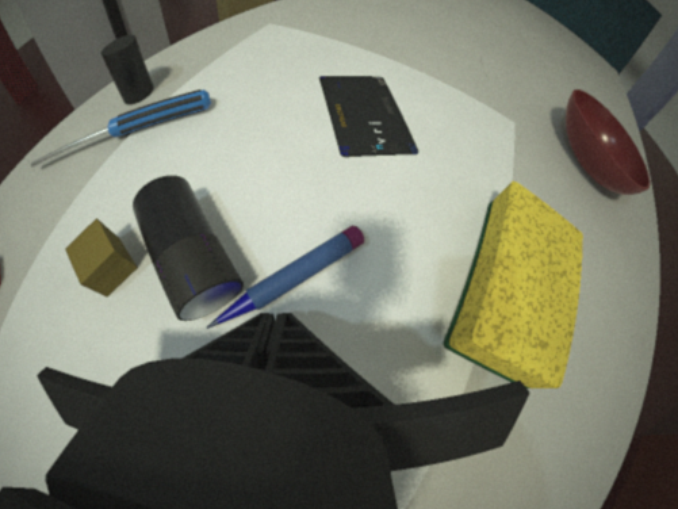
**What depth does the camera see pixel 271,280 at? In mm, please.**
127 millimetres

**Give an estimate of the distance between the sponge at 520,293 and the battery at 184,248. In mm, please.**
149 millimetres

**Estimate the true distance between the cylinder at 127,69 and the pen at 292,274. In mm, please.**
193 millimetres

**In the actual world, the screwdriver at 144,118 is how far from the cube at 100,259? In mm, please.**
108 millimetres

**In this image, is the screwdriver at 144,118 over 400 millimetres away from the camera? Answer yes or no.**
no

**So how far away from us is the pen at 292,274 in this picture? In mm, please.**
130 millimetres

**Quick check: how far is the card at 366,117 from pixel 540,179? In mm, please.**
153 millimetres

